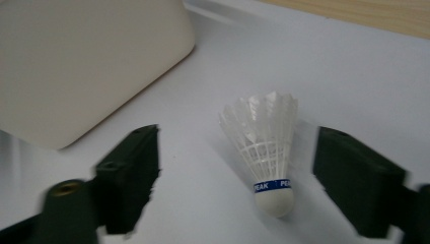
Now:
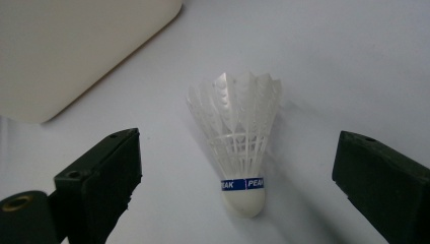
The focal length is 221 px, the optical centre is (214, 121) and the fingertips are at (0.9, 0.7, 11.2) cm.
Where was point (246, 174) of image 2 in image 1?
[277, 176]
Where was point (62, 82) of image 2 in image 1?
[87, 109]
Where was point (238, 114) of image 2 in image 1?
[269, 125]
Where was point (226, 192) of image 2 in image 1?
[260, 193]
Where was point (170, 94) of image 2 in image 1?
[191, 118]
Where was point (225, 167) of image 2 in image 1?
[258, 172]
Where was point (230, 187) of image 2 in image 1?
[265, 188]
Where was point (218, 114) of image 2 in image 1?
[252, 126]
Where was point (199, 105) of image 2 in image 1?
[235, 119]
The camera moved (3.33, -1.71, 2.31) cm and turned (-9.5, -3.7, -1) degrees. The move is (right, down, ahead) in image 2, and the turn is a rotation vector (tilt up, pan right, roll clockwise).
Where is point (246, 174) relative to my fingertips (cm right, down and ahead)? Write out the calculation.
Same point in image 1: (277, 176)
Lens distortion: small
With the camera's turn undone = (277, 176) rotated by (9.5, 3.7, 1) degrees = (290, 140)
Parallax in x = 290 − 246 = 44 px
Pixels from centre = 290 − 214 = 76 px
Depth = (focal length × move right − pixels from centre × move ahead) ÷ parallax = (221 × 3.33 − 76 × 2.31) ÷ 44 = (735.93 − 175.56) ÷ 44 = 560.37 ÷ 44 = 12.7 cm
Right of the camera = (x − centre x) × depth ÷ focal length = (246 − 214) × 12.7 ÷ 221 = 1.8 cm
Down from the camera = (y − centre y) × depth ÷ focal length = (174 − 121) × 12.7 ÷ 221 = 3.0 cm
From the fingertips = (right, down, depth) − fingertips = (1.8, 3.0, 12.7) − (0.9, 0.7, 11.2) = (0.9, 2.3, 1.5) cm
Between the fingers? no
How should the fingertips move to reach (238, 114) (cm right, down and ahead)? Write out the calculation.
Same point in image 1: (269, 125)
Lens distortion: small
With the camera's turn undone = (269, 125) rotated by (9.5, 3.7, 1) degrees = (285, 89)
Parallax in x = 285 − 238 = 47 px
Pixels from centre = 285 − 214 = 71 px
Depth = (focal length × move right − pixels from centre × move ahead) ÷ parallax = (221 × 3.33 − 71 × 2.31) ÷ 47 = (735.93 − 164.01) ÷ 47 = 571.92 ÷ 47 = 12.2 cm
Right of the camera = (x − centre x) × depth ÷ focal length = (238 − 214) × 12.2 ÷ 221 = 1.3 cm
Down from the camera = (y − centre y) × depth ÷ focal length = (114 − 121) × 12.2 ÷ 221 = -0.4 cm
From the fingertips = (right, down, depth) − fingertips = (1.3, -0.4, 12.2) − (0.9, 0.7, 11.2) = (0.4, -1.1, 1.0) cm
Between the fingers? maybe
